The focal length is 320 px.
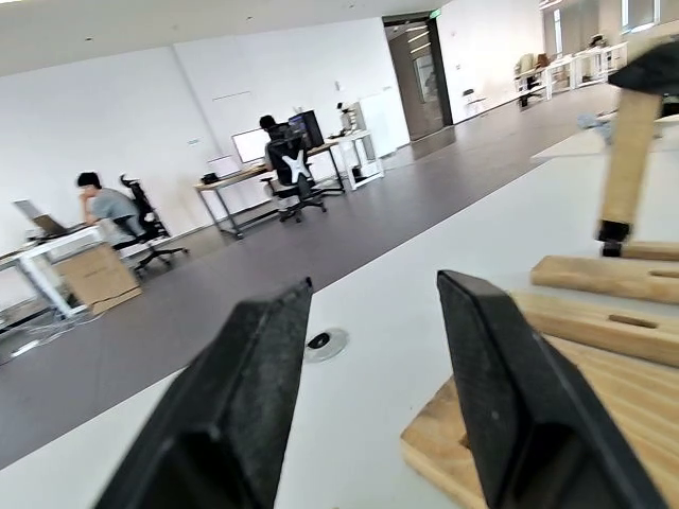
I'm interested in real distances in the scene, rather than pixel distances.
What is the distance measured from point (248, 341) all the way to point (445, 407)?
19.5cm

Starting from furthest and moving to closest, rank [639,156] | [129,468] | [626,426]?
[639,156] → [626,426] → [129,468]

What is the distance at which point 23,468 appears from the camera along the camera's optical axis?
13.25 inches

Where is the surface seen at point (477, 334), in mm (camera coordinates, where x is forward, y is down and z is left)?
(68, 13, -26)

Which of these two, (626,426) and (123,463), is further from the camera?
(626,426)

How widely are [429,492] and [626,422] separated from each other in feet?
0.404

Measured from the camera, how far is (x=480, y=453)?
0.071m

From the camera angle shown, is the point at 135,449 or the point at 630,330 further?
the point at 630,330

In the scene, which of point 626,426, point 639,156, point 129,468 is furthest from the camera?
point 639,156

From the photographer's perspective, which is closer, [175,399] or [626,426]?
[175,399]

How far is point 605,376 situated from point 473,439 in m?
0.194

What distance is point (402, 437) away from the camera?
0.212m

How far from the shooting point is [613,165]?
28.4 centimetres

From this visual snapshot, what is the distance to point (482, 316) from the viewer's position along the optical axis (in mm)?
68

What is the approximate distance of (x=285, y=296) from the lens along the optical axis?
0.261ft

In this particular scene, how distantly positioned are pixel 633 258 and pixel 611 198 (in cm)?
9.6

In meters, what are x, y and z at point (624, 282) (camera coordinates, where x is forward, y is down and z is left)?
(0.302, 0.011, -0.252)

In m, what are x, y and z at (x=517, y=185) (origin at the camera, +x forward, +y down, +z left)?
(0.679, -0.182, -0.338)

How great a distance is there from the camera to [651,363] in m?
0.231

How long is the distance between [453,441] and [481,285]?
0.529 feet

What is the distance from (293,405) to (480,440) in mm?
44

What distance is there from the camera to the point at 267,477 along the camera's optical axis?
2.62 inches

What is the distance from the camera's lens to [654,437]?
17.2 cm
